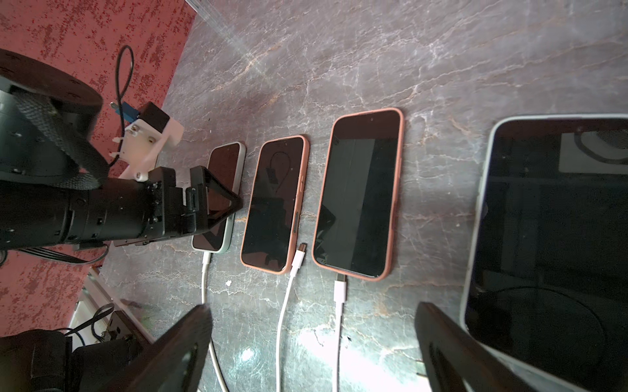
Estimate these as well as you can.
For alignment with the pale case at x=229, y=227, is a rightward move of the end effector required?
No.

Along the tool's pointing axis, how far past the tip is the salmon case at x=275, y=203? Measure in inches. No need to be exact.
7 inches forward.

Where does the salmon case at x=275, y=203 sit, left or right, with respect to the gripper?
My answer: left.

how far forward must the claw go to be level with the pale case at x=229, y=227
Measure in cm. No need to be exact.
19 centimeters forward.

